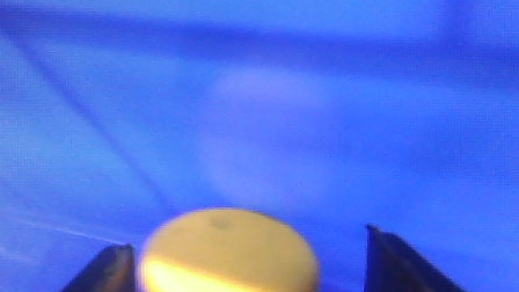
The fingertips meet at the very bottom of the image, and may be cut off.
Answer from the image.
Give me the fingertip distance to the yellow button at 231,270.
0.6 centimeters.

